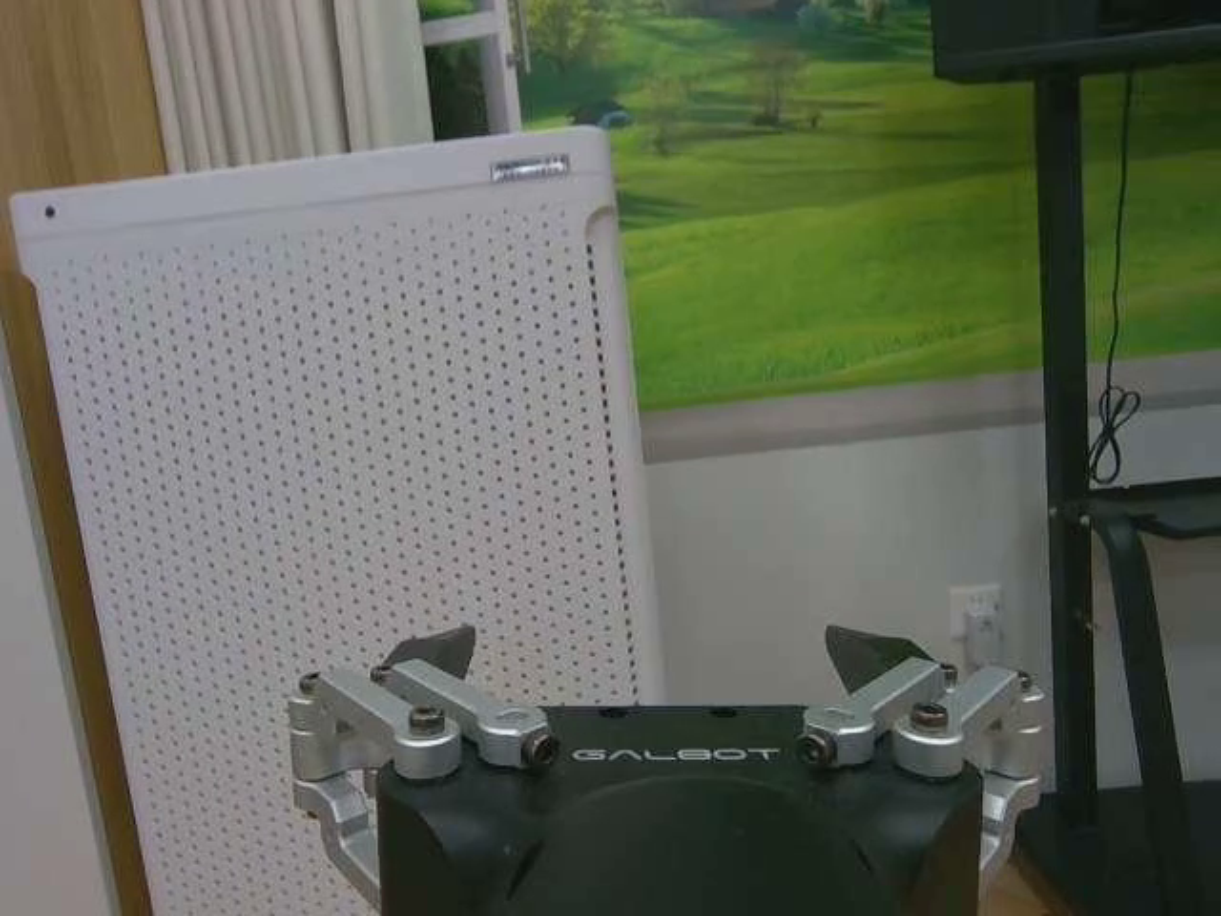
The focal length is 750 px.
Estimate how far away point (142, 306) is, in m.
0.681
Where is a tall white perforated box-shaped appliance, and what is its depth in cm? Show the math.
Location: (346, 395)
Edges: (89, 566), (642, 498)
Size in the image = sqrt((642 - 89)^2 + (566 - 498)^2) = 557 px
Real size ≈ 53.7 cm
Depth = focal length * real size / size in the image = 750 * 53.7 / 557 = 72.3 cm
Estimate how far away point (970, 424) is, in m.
1.184
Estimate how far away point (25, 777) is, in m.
0.780
